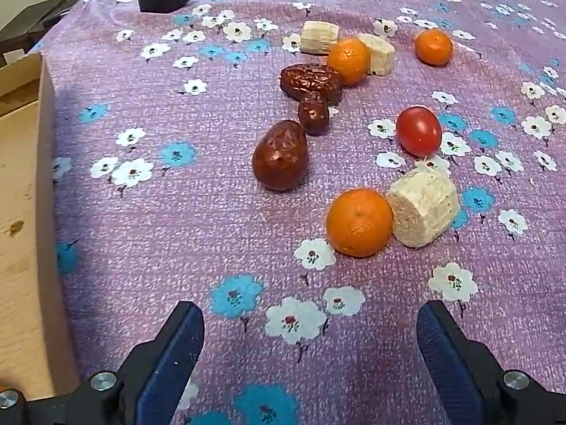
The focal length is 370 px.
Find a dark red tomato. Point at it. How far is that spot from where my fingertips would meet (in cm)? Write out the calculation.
Where the fingertips would meet: at (308, 305), depth: about 13.1 cm
Dark red tomato: at (418, 126), depth: about 21.3 cm
Ahead = object depth - fingertip depth = 21.3 - 13.1 = 8.2 cm
Right of the fingertips: about 6.6 cm
Down from the fingertips: about -8.5 cm
Total distance = sqrt(ahead^2 + right^2 + down^2) = sqrt(8.2^2 + 6.6^2 + (-8.5)^2) = 13.5 cm
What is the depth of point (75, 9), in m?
0.351
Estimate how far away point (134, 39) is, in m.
0.300
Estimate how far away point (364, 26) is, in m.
0.315
